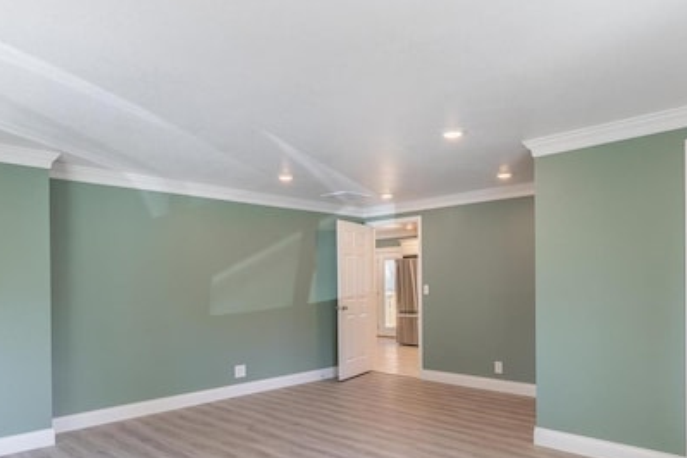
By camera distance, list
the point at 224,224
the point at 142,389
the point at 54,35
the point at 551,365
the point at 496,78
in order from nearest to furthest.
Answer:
the point at 54,35 < the point at 496,78 < the point at 551,365 < the point at 142,389 < the point at 224,224

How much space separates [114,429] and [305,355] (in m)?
2.54

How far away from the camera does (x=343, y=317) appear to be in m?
6.35

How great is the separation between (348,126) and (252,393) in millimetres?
3583

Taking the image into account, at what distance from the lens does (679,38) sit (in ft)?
7.43

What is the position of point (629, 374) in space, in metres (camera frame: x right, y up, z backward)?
(2.06, -1.05, -3.24)

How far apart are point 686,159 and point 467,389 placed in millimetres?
3545

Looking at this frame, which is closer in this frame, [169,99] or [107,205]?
[169,99]

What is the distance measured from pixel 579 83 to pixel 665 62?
0.41 metres

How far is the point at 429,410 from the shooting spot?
15.5 feet

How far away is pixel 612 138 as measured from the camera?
3.48 meters

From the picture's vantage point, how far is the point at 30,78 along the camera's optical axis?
269cm

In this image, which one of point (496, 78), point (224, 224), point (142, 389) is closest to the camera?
point (496, 78)

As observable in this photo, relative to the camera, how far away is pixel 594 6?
201cm

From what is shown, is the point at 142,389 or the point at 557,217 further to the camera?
the point at 142,389

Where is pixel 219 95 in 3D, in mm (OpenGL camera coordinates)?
(-724, 768, -2949)

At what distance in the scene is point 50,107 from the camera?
3.10 meters

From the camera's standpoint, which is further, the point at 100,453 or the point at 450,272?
the point at 450,272

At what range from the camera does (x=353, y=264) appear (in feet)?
21.7

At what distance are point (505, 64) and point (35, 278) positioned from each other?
153 inches

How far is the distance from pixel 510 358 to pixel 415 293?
454 centimetres

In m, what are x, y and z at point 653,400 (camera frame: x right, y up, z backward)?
(2.16, -1.20, -3.11)

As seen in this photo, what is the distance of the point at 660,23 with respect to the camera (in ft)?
7.02
